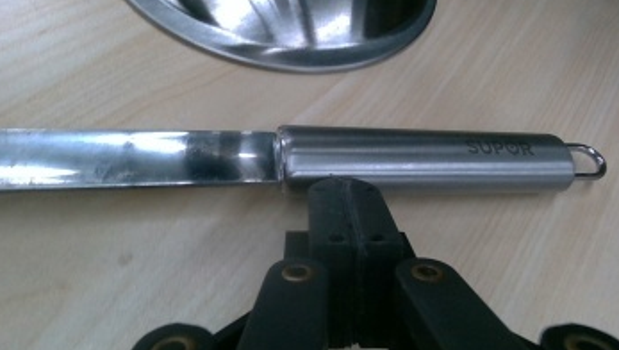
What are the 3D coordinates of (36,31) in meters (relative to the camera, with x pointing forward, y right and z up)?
(0.125, -0.089, 0.047)

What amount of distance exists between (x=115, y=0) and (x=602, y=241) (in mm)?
194

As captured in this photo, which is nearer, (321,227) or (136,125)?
(321,227)

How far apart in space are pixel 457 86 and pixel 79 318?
0.15 meters

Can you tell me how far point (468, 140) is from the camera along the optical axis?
12.3 centimetres

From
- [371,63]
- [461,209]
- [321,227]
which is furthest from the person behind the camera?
[371,63]

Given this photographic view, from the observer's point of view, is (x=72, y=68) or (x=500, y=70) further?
(x=500, y=70)

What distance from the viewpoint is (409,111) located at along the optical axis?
5.74 inches

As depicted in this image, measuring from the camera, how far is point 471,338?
0.05 m

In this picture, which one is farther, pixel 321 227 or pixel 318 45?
pixel 318 45

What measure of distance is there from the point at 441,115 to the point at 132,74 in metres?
0.11

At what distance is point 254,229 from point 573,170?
0.10m

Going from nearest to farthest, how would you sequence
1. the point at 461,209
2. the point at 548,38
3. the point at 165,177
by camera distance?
the point at 165,177 < the point at 461,209 < the point at 548,38

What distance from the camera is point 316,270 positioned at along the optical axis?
0.224 feet

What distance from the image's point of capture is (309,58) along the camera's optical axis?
143 mm

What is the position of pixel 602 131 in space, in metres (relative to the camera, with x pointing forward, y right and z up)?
(0.166, 0.125, 0.019)

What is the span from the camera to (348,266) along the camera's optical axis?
2.89 inches

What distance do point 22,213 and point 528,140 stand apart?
147 mm

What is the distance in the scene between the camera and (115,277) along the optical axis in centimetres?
9.7

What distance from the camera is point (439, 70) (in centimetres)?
16.0

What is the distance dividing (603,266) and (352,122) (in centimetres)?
10.0

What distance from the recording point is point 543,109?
16.4 cm

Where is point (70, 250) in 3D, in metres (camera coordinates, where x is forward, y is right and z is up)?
(0.097, -0.061, -0.019)
